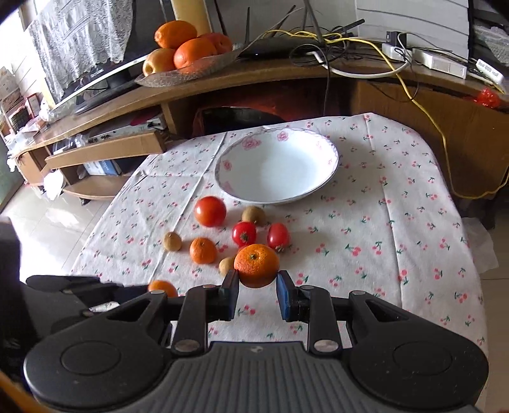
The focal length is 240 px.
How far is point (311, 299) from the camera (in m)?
0.090
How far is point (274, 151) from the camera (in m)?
0.393
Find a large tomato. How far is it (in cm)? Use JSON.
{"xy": [209, 208], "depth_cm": 29.7}
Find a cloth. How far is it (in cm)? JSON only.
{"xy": [382, 230], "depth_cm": 26.0}
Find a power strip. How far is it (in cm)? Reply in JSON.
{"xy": [425, 56], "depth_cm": 34.6}
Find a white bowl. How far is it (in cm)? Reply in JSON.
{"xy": [273, 165], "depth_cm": 37.5}
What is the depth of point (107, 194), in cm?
71.3
